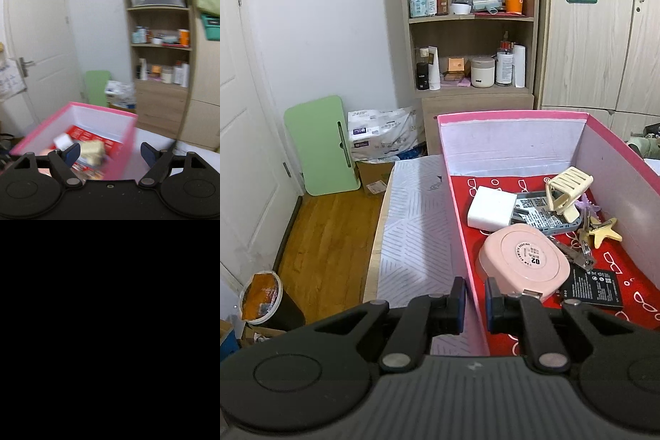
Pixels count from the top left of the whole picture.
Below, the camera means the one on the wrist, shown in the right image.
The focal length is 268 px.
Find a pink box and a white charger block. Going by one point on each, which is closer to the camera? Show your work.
Pink box: pixel (657, 193), depth ≈ 22.6 cm
White charger block: pixel (492, 209), depth ≈ 26.9 cm
Compare the depths: 22.6 < 26.9
Closer: pink box
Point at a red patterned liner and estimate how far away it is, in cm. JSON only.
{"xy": [646, 297], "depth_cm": 22.6}
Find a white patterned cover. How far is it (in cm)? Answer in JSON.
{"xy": [414, 229], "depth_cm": 30.9}
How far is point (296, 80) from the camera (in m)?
1.062
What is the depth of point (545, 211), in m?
0.292
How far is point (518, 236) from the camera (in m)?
0.242
